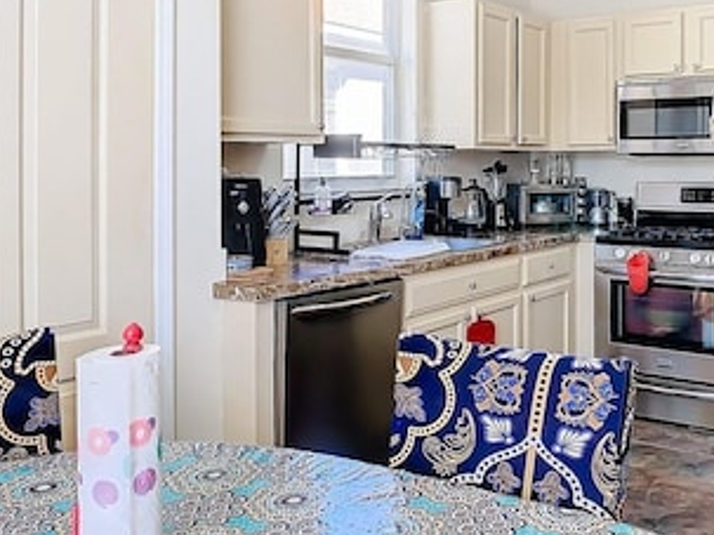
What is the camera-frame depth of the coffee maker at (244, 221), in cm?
296.9
